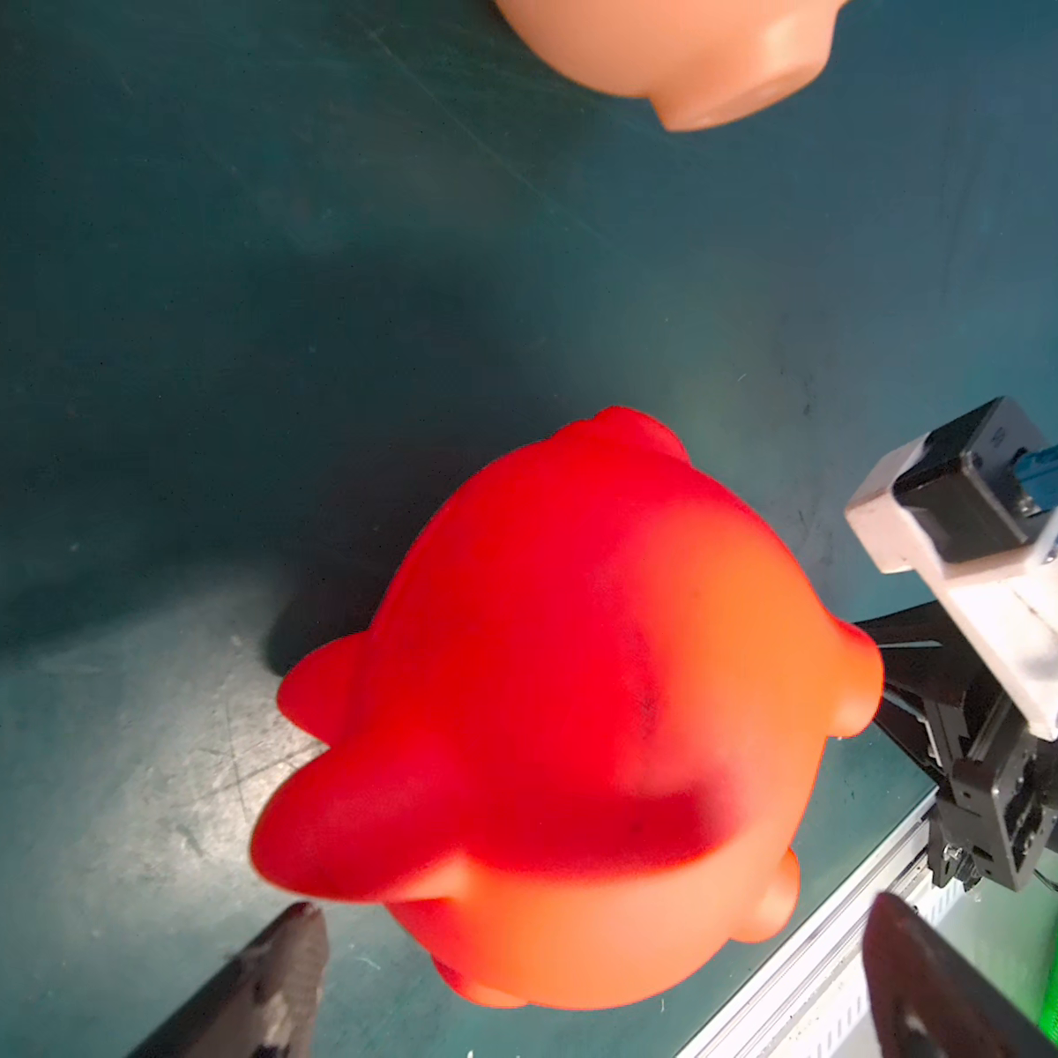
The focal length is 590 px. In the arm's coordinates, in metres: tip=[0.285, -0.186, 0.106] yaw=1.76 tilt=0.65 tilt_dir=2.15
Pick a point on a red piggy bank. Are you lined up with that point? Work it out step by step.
Red piggy bank: pixel (585, 699)
Spot straight below the gripper: (592, 883)
Error right in the image: about 0.001 m
Error up in the image: about 0.029 m
Image right, in the arm's axes = (cos(yaw), sin(yaw)) = (cos(1.76), sin(1.76)) = (-0.188, 0.982)
Image up, in the arm's axes = (-sin(yaw), cos(yaw)) = (-0.982, -0.188)
Move = error right * image right + error up * image up = 0.001 * (-0.188, 0.982) + 0.029 * (-0.982, -0.188) = (-0.029, -0.004) m
New position = tip + move = (0.285, -0.186) + (-0.029, -0.004) = (0.256, -0.190) m
Length of the move = sqrt((-0.029)^2 + (-0.004)^2) = 0.029 m
Lined up (within 0.02 m)? 0.029 >= 0.02, so no
